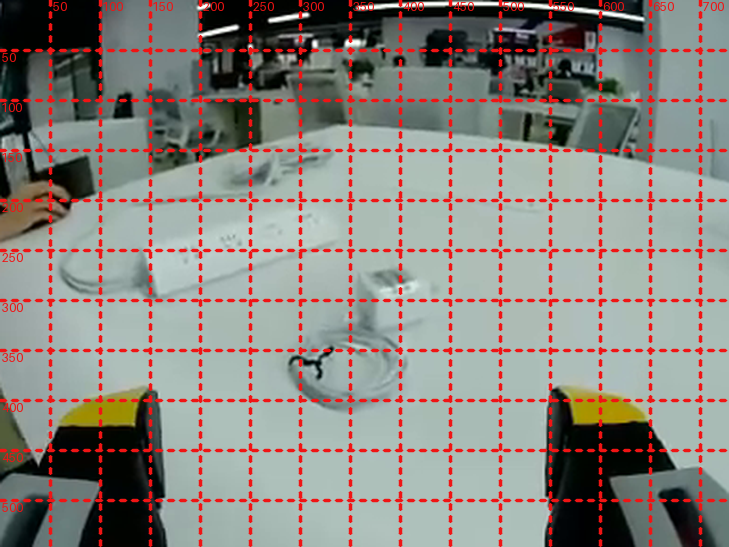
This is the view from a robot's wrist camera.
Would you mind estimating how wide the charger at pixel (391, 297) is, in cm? ~5.4 cm
